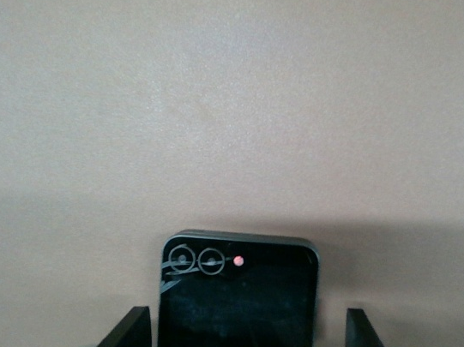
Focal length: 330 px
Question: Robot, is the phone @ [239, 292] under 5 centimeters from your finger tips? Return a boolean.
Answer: True

